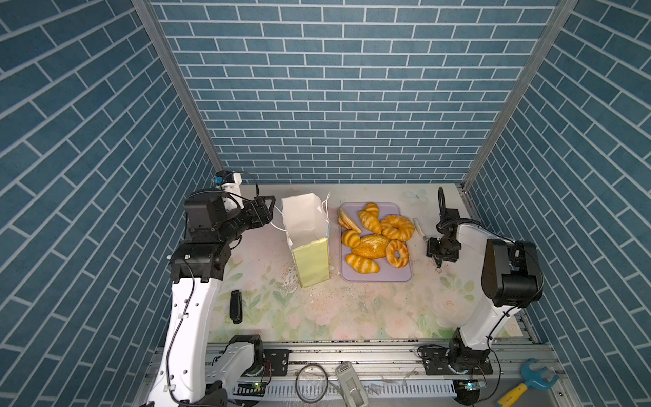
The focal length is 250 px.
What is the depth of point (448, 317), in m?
0.844
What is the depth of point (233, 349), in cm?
60.8
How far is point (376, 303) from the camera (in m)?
0.877
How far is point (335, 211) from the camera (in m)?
1.141
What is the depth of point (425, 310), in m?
0.856
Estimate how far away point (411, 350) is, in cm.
78.7
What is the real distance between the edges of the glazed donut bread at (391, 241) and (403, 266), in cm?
10.6
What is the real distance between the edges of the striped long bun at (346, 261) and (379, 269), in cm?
12.9
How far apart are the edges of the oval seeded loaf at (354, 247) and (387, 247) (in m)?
0.126
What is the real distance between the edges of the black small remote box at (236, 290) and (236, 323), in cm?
10.7
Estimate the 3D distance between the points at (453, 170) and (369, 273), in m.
0.697
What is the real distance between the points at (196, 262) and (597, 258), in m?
0.929
